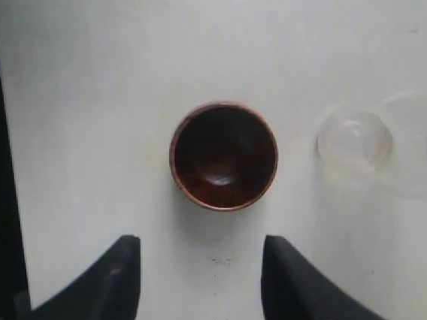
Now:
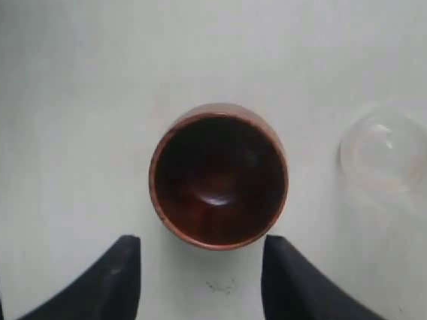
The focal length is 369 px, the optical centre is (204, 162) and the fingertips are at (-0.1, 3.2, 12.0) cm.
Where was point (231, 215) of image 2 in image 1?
[232, 190]
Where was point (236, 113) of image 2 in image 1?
[237, 104]
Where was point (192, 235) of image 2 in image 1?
[203, 200]
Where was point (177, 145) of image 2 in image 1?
[191, 131]
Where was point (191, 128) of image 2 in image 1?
[203, 116]
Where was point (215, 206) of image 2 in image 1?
[219, 185]
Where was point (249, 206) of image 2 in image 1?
[245, 182]
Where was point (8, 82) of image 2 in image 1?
[41, 92]
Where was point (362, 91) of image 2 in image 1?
[332, 92]
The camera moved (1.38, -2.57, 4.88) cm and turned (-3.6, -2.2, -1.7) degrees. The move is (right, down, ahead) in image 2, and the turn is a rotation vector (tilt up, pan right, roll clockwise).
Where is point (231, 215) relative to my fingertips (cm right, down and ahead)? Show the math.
Same point in image 1: (232, 190)
Lens distortion: small
Without the rotation = (232, 190) rotated by (3.6, 2.2, 1.7) degrees = (246, 168)
Parallax in y = 168 - 215 = -47 px
Pixels from centre = 168 - 162 = 6 px
Depth = (focal length · move down - pixels from centre · move ahead) / parallax = (369 · (-2.57) - 6 · 4.88) / (-47) = (-948.33 - 29.28) / (-47) = -977.61 / (-47) = 20.8 cm
Right of the camera = (x - centre x) · depth / focal length = (231 - 204) · 20.8 / 369 = 1.5 cm
Down from the camera = (y - centre y) · depth / focal length = (215 - 162) · 20.8 / 369 = 3.0 cm
From the fingertips = (right, down, depth) - fingertips = (1.5, 3.0, 20.8) - (-0.1, 3.2, 12.0) = (1.6, -0.2, 8.8) cm
Between the fingers? no
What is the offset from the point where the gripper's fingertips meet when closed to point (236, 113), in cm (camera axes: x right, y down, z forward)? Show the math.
Same point in image 1: (237, 104)
Lens distortion: small
Without the rotation = (237, 104) rotated by (3.6, 2.2, 1.7) degrees = (254, 81)
Parallax in y = 81 - 113 = -32 px
Pixels from centre = 81 - 162 = -81 px
Depth = (focal length · move down - pixels from centre · move ahead) / parallax = (369 · (-2.57) - (-81) · 4.88) / (-32) = (-948.33 - (-395.28)) / (-32) = -553.05 / (-32) = 17.3 cm
Right of the camera = (x - centre x) · depth / focal length = (236 - 204) · 17.3 / 369 = 1.5 cm
Down from the camera = (y - centre y) · depth / focal length = (113 - 162) · 17.3 / 369 = -2.3 cm
From the fingertips = (right, down, depth) - fingertips = (1.5, -2.3, 17.3) - (-0.1, 3.2, 12.0) = (1.6, -5.5, 5.3) cm
Between the fingers? no
